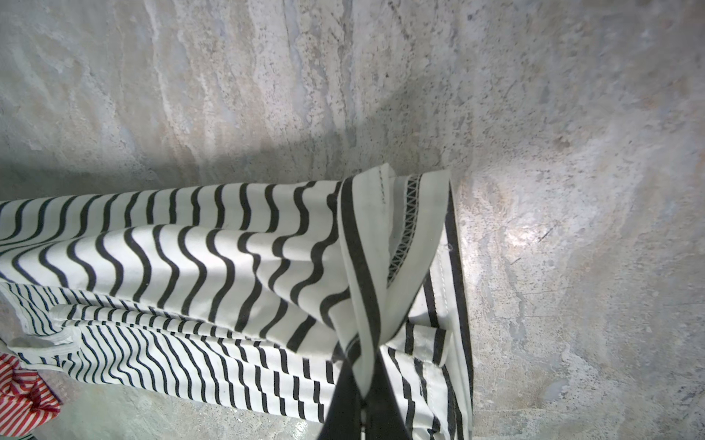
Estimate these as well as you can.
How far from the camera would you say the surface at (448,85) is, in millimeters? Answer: 111
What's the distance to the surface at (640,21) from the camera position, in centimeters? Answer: 8.9
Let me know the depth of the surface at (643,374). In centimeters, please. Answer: 13.0
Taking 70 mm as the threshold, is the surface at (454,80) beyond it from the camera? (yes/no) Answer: Yes.
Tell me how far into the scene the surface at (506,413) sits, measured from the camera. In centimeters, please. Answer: 16.3
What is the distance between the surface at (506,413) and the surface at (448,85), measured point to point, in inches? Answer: 7.6
